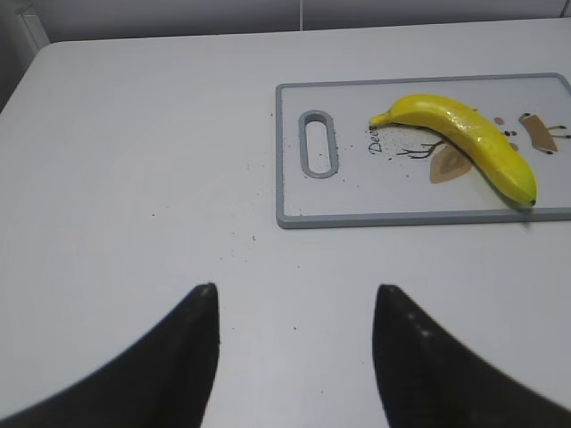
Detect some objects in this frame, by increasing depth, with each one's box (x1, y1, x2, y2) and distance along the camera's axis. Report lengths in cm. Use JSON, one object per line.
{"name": "yellow banana", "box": [370, 95, 537, 206], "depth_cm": 42.9}
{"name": "gray cutting board", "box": [276, 73, 571, 228], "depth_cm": 45.9}

